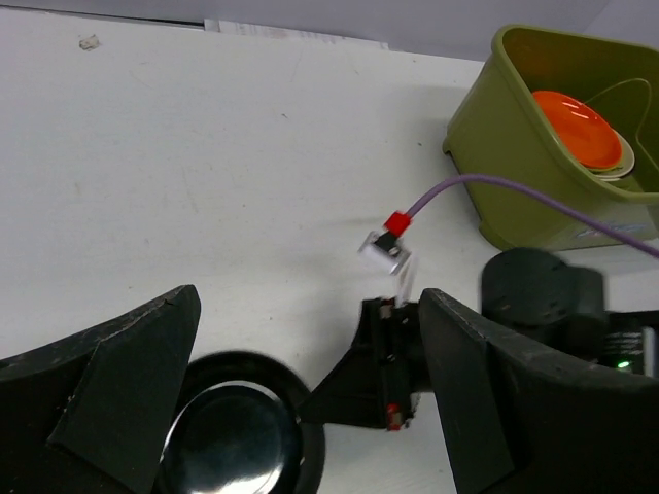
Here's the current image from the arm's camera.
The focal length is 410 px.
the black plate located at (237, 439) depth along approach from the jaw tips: 1.0 cm
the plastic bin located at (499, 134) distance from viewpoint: 48.7 cm
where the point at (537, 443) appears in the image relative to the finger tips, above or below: below
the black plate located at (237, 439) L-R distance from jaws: left 6.6 cm
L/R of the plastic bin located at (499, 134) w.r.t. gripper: right
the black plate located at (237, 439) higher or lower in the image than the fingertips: lower
